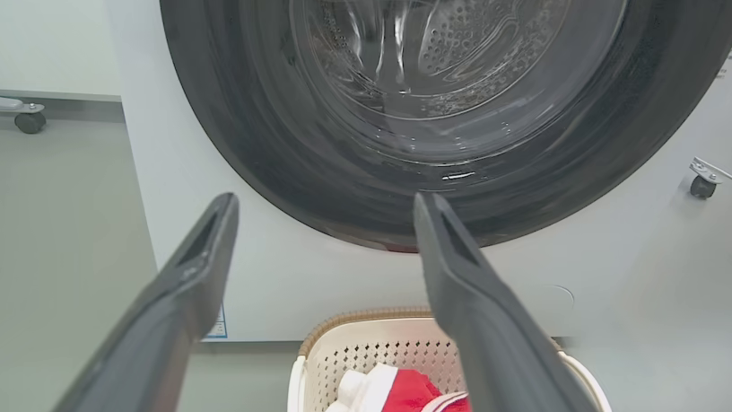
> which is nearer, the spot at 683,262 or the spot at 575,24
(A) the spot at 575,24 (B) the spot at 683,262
(A)
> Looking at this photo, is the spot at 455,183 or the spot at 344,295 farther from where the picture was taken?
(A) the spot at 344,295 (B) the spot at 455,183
(A)
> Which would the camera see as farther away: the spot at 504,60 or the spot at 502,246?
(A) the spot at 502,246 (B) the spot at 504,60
(A)
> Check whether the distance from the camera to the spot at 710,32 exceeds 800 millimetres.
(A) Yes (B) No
(B)
